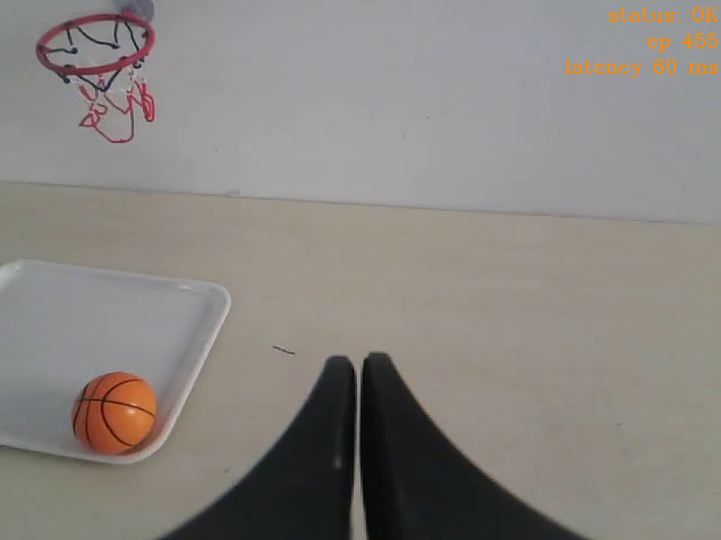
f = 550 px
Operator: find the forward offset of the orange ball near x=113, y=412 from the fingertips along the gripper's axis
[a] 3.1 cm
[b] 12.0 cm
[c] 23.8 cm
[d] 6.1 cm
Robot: c
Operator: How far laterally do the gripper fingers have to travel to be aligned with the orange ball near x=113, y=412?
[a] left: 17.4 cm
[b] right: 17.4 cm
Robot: a
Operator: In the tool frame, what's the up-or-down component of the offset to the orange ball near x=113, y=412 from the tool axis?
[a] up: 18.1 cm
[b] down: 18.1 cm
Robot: b
